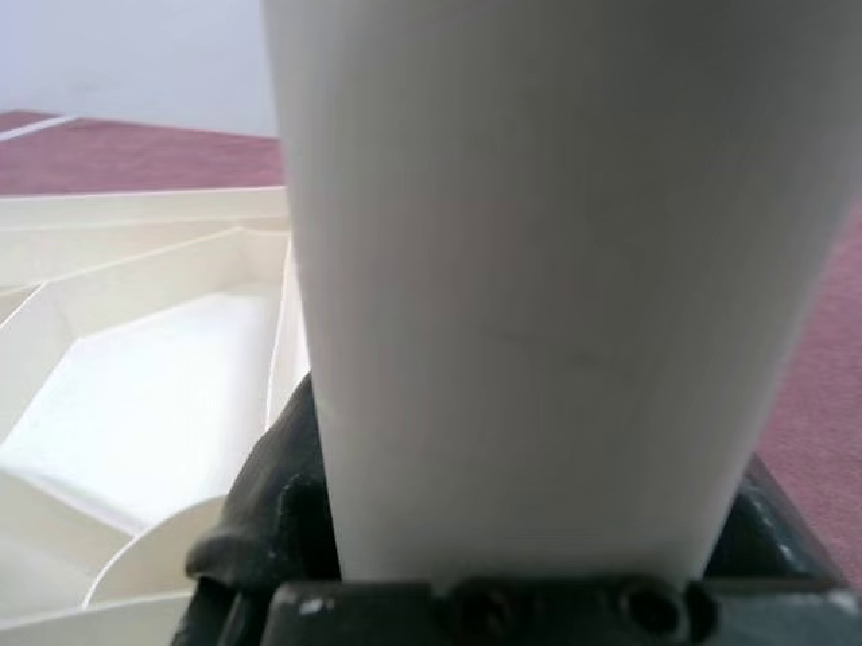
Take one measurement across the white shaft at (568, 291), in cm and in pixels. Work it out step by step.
Real size ≈ 5.7 cm
Opposite edges: (302, 291), (811, 291)
Apparent size = 811 - 302 = 509 px
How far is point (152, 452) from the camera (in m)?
0.234
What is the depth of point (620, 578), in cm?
6.7
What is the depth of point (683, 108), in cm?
4.5
